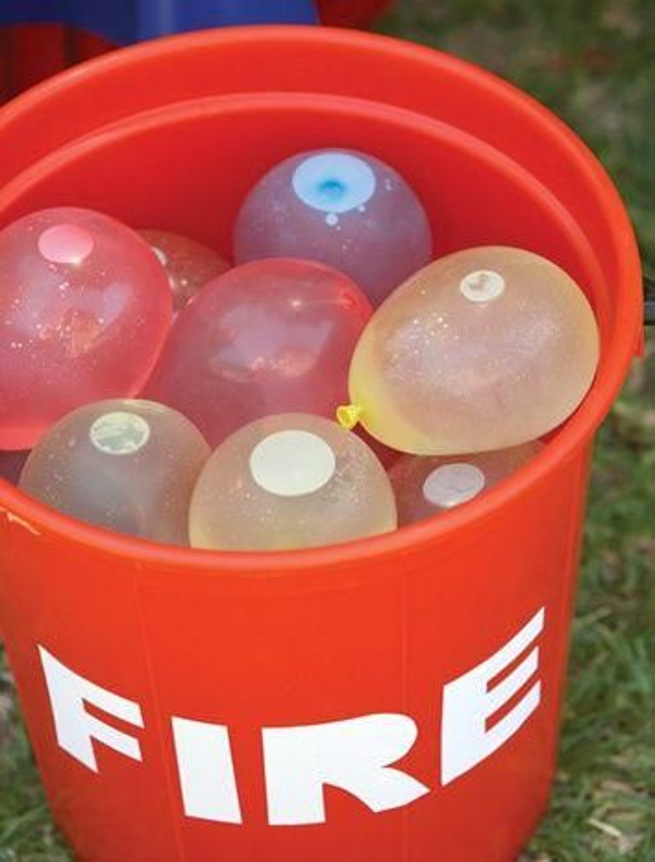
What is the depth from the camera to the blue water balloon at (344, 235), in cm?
83.0
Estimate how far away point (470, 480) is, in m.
0.754
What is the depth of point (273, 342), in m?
0.776
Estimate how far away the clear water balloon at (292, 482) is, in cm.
69.9
